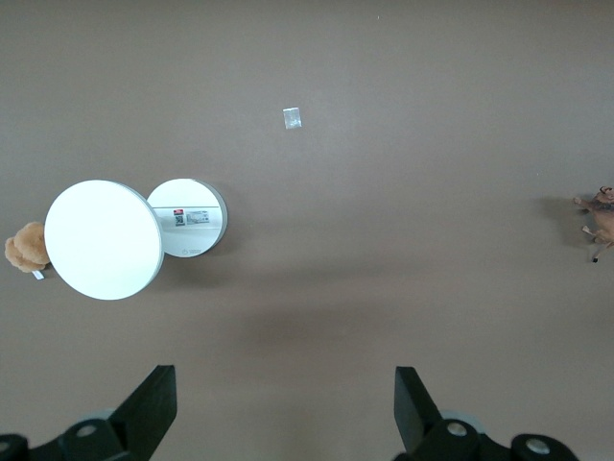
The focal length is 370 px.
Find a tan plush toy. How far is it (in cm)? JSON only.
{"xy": [24, 249], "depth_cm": 54.6}
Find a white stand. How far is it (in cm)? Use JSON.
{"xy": [188, 206], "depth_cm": 55.6}
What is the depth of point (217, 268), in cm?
59.6
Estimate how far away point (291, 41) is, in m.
0.551
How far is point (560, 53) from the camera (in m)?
0.557
